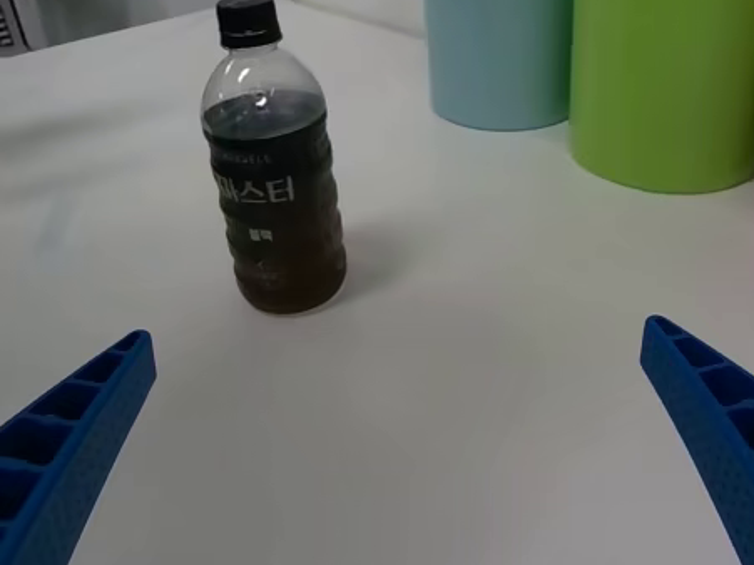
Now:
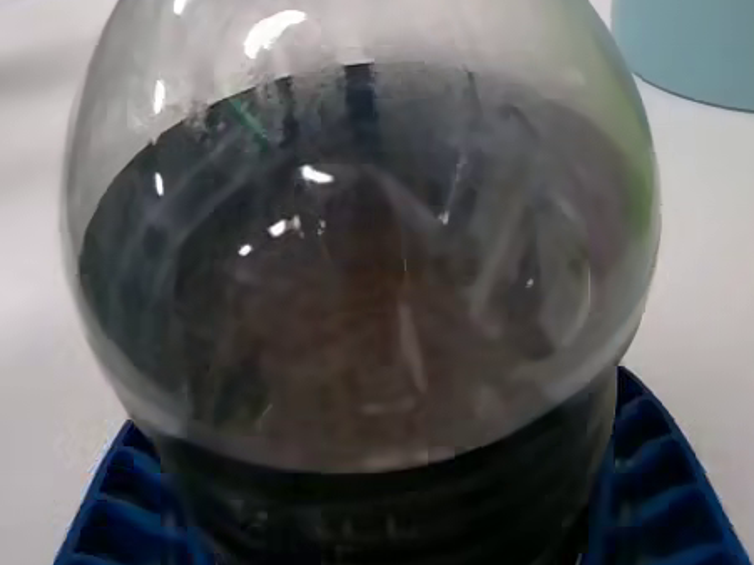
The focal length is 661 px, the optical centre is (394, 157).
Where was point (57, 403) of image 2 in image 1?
[144, 248]
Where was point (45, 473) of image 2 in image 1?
[145, 267]
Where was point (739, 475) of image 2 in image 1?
[427, 249]
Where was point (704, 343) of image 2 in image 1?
[430, 215]
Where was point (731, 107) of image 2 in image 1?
[482, 128]
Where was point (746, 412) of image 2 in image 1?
[437, 233]
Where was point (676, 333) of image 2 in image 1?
[419, 212]
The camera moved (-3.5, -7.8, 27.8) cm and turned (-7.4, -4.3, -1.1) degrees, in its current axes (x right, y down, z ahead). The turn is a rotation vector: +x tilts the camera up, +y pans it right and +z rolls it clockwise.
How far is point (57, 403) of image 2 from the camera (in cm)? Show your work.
Same point in image 1: (144, 248)
Lens distortion: small
Corrected for the turn = (144, 248) rotated by (7.4, 4.3, 1.1) degrees = (200, 157)
Shift in y = 157 - 403 = -246 px
Pixels from centre = 157 - 157 = 0 px
Depth = (focal length × move down - pixels from centre × move ahead) / shift = (661 × (-7.8) - 0 × 27.8) / (-246) = (-5155.8 - 0) / (-246) = -5155.8 / (-246) = 21.0 cm
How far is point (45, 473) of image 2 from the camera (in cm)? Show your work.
Same point in image 1: (145, 267)
Lens distortion: small
Corrected for the turn = (145, 267) rotated by (7.4, 4.3, 1.1) degrees = (202, 175)
Shift in y = 175 - 473 = -298 px
Pixels from centre = 175 - 157 = 18 px
Depth = (focal length × move down - pixels from centre × move ahead) / shift = (661 × (-7.8) - 18 × 27.8) / (-298) = (-5155.8 - 500.4) / (-298) = -5656.2 / (-298) = 19.0 cm
